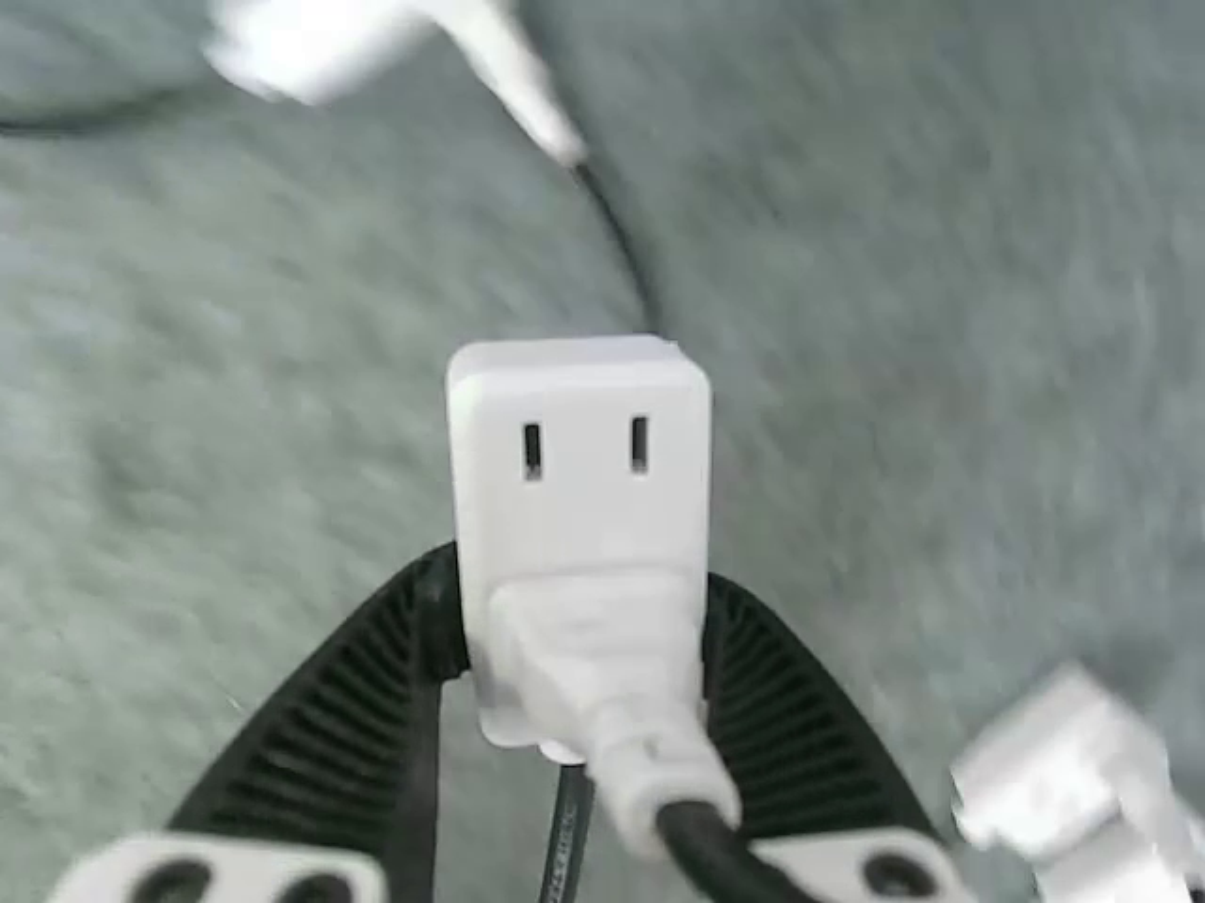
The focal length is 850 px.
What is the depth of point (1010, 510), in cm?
22.6
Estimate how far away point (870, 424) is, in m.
0.218
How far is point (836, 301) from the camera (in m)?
0.208
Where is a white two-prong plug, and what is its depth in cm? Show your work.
Position in the image: (578, 433)
Opposite edges: (463, 605), (705, 589)
Apparent size = sqrt((705 - 463)**2 + (605 - 589)**2) = 243 px
True size ~ 3.3 cm
Depth = focal length * true size / apparent size = 850 * 3.3 / 243 = 11.5 cm
